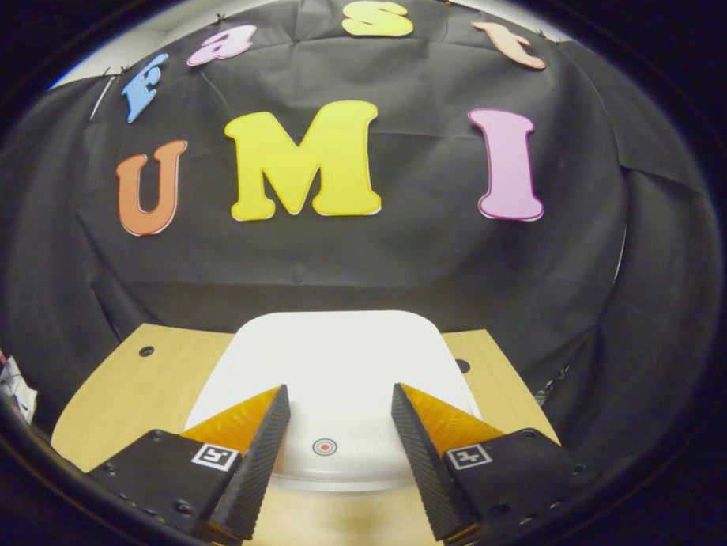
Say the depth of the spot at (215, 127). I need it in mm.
Around 448 mm.

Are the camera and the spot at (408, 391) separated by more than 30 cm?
Nope.

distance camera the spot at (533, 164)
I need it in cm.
Around 43.6 cm.

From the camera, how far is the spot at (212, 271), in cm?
Around 59.4 cm.

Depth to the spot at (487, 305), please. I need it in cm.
Around 63.1 cm.

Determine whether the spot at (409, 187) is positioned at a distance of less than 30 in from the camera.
Yep.

